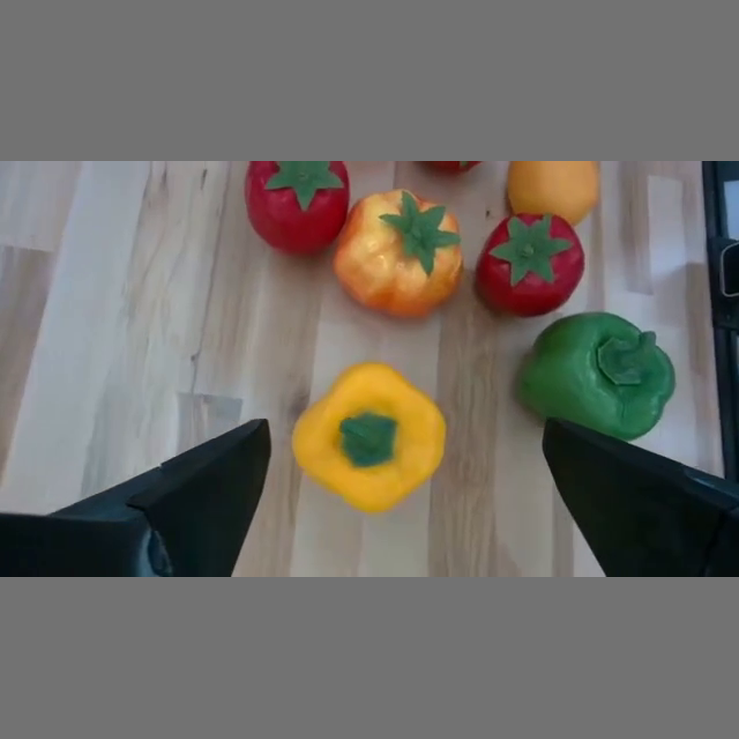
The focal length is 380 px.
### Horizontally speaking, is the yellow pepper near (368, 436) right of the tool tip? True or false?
false

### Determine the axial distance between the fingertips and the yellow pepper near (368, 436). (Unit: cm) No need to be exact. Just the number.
6

